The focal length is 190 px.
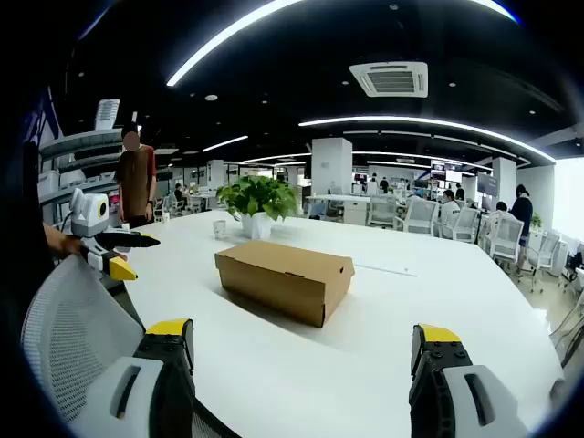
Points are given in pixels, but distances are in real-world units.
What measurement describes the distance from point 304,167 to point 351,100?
3.13 meters

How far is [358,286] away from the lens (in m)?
0.48

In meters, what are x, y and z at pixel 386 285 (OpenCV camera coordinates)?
(0.230, 0.136, 0.479)

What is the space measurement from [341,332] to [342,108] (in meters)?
4.08

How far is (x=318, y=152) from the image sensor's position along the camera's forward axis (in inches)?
223.38

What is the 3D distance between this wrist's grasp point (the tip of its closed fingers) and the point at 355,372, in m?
0.19

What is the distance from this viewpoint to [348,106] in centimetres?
311.5

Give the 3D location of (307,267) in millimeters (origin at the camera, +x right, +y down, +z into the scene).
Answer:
(12, 63, 369)

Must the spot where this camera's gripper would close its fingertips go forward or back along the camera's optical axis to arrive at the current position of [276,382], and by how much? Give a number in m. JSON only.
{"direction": "forward", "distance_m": 0.084}

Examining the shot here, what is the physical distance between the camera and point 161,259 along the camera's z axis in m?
0.61

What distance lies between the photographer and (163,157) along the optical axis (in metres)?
5.05

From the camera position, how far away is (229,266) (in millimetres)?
425

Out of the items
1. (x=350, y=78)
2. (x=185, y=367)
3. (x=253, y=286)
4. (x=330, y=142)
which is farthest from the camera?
(x=330, y=142)

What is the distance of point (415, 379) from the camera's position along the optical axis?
0.200ft

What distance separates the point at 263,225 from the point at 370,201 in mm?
2767

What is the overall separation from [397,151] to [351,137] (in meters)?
1.62

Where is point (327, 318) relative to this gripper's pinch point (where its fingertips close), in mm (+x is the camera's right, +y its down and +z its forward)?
(38, 107, 221)

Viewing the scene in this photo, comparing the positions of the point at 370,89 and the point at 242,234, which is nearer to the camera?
the point at 242,234

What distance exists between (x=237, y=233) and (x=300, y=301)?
0.75 meters

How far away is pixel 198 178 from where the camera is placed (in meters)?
5.70

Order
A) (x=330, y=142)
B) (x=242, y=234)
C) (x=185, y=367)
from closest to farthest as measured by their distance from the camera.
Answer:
(x=185, y=367) < (x=242, y=234) < (x=330, y=142)

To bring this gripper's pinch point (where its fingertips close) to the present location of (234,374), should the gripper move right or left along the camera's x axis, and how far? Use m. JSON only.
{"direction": "left", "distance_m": 0.109}

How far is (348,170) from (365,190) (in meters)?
0.85

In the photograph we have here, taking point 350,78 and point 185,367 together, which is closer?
point 185,367

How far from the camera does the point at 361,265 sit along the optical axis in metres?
0.61

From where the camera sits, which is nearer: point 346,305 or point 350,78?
point 346,305

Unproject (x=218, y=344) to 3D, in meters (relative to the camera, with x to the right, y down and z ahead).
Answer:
(-0.144, 0.189, 0.274)
